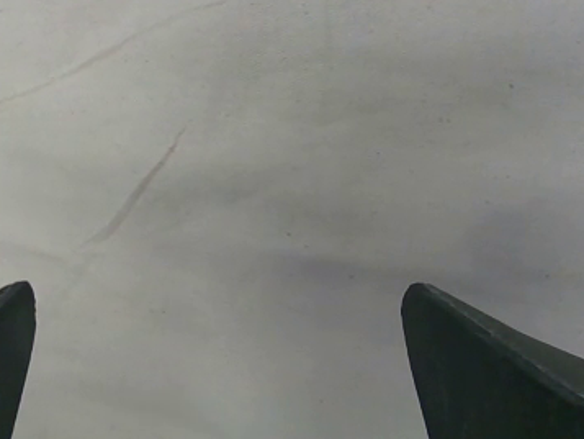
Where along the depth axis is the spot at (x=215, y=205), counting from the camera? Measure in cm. 19.2
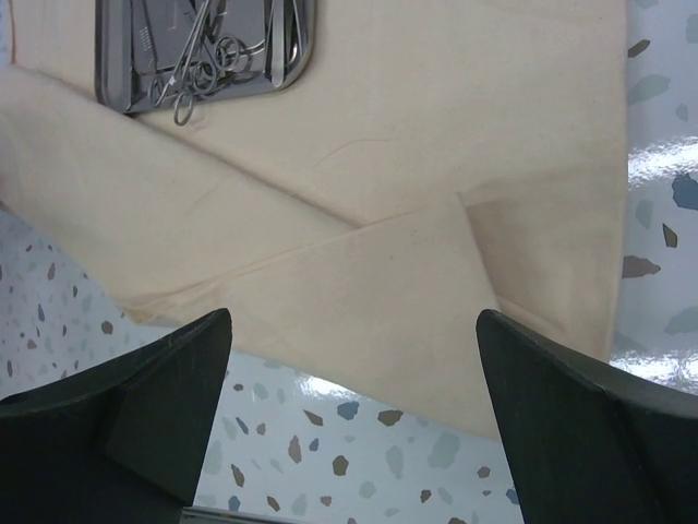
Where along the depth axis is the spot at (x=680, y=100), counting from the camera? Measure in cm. 20.7
